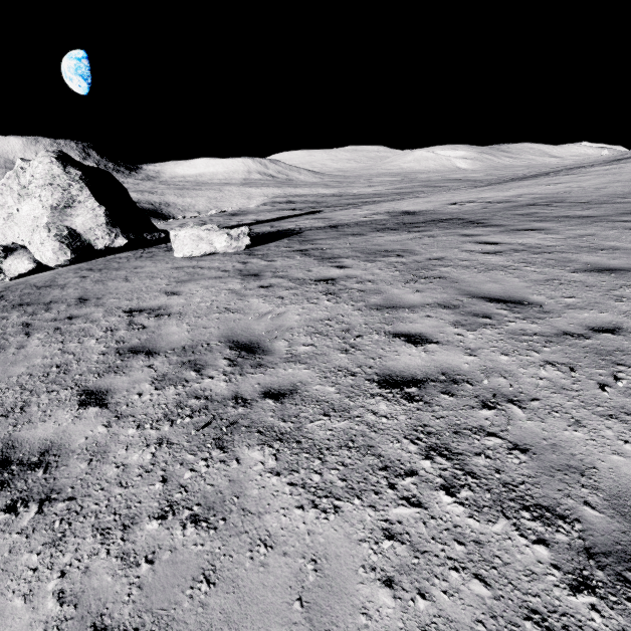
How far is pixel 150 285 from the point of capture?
8.67 meters

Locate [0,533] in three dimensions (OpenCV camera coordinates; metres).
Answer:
(-2.32, 1.60, 2.36)

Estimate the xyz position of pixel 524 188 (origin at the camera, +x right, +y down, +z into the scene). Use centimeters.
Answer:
(1183, -719, 1820)

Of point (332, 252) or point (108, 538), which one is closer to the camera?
point (108, 538)

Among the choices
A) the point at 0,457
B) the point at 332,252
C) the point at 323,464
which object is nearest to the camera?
the point at 323,464

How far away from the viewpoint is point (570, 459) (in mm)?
2436

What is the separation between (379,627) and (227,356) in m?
3.41

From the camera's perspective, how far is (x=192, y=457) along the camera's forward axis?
284cm

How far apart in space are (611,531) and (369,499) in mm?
1448

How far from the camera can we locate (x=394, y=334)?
4551mm

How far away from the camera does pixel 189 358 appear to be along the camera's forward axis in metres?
4.57

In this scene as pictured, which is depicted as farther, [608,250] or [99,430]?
[608,250]

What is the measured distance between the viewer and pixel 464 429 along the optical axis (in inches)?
111

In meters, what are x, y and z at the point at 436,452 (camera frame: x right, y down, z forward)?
(0.98, 1.11, 2.62)

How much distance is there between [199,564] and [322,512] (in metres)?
0.83

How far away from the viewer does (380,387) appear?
11.4 ft

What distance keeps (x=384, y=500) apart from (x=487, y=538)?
65 cm

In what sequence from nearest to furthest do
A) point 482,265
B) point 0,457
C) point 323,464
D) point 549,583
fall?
point 549,583, point 323,464, point 0,457, point 482,265

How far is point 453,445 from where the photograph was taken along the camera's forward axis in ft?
8.73

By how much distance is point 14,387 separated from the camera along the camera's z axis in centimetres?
434

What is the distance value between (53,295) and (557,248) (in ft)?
42.5

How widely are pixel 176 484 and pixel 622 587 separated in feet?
9.45

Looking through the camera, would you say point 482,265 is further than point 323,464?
Yes
